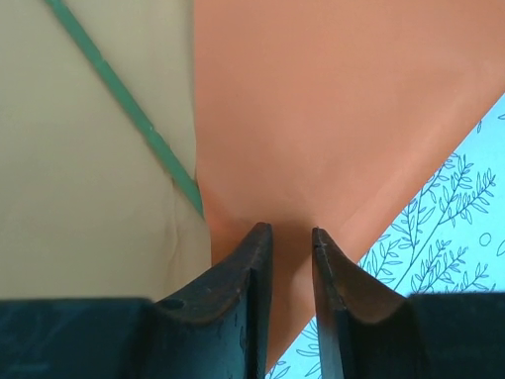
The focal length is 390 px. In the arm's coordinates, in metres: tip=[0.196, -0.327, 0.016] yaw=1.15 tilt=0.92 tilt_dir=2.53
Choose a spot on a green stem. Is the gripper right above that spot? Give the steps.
Green stem: pixel (104, 69)
Where the gripper would land: (288, 232)
Gap right in the image ≈ -0.067 m
Gap up in the image ≈ 0.060 m
Image right, in the arm's axes = (cos(yaw), sin(yaw)) = (cos(1.15), sin(1.15)) = (0.408, 0.913)
Image up, in the arm's axes = (-sin(yaw), cos(yaw)) = (-0.913, 0.408)
Move = gap right × image right + gap up × image up = -0.067 × (0.408, 0.913) + 0.060 × (-0.913, 0.408) = (-0.082, -0.037) m
Goal = tip + move = (0.196, -0.327) + (-0.082, -0.037) = (0.114, -0.364) m
Distance to move = √((-0.082)² + (-0.037)²) = 0.090 m
Lined up (within 0.02 m)? 0.090 ≥ 0.02, so no
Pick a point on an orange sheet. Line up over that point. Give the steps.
Orange sheet: pixel (370, 95)
Where the gripper would land: (288, 232)
Gap right in the image ≈ 0.032 m
Gap up in the image ≈ 0.055 m
Image right, in the arm's axes = (cos(yaw), sin(yaw)) = (cos(1.15), sin(1.15)) = (0.408, 0.913)
Image up, in the arm's axes = (-sin(yaw), cos(yaw)) = (-0.913, 0.408)
Move = gap right × image right + gap up × image up = 0.032 × (0.408, 0.913) + 0.055 × (-0.913, 0.408) = (-0.037, 0.052) m
Goal = tip + move = (0.196, -0.327) + (-0.037, 0.052) = (0.159, -0.275) m
Distance to move = √((-0.037)² + 0.052²) = 0.064 m
Lined up before the move (within 0.02 m)? 0.064 ≥ 0.02, so no
